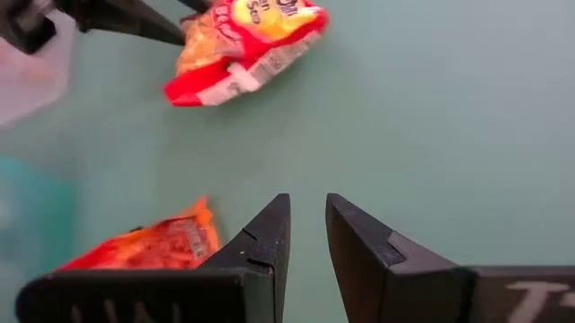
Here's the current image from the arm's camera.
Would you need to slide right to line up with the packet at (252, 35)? No.
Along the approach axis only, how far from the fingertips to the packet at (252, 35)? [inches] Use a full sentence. Ignoring sideways offset, the packet at (252, 35) is ahead of the fingertips along the gripper's axis by 4.6 in.
